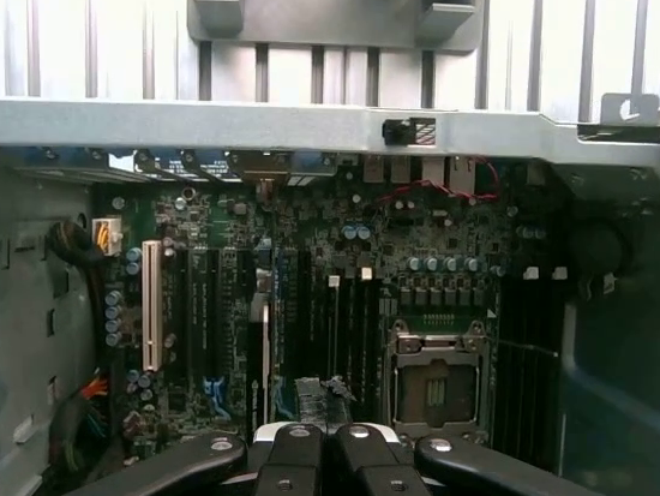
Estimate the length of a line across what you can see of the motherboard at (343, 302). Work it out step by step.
Actual span ≈ 27.2 cm
Edges: (106, 317), (499, 293)
Span in pixels = sqrt((499 - 106)^2 + (317 - 293)^2) = 394 px
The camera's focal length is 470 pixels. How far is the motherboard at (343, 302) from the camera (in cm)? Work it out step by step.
Depth = focal length * actual span / span in pixels = 470 * 27.2 / 394 = 32.4 cm
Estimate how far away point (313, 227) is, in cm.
32.4
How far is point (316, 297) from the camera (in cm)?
32.5
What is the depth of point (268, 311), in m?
0.256
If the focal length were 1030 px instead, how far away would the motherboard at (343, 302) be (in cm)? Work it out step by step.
Depth = focal length * actual span / span in pixels = 1030 * 27.2 / 394 = 71.1 cm
